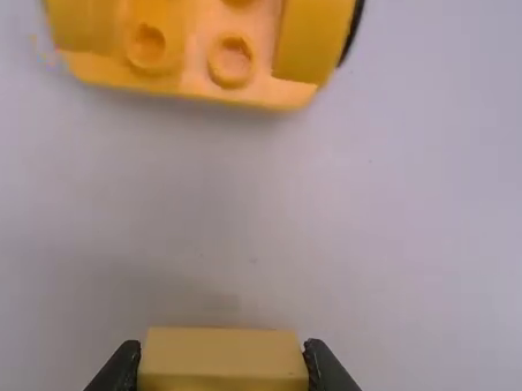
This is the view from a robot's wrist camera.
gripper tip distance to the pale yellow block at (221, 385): 0.010 m
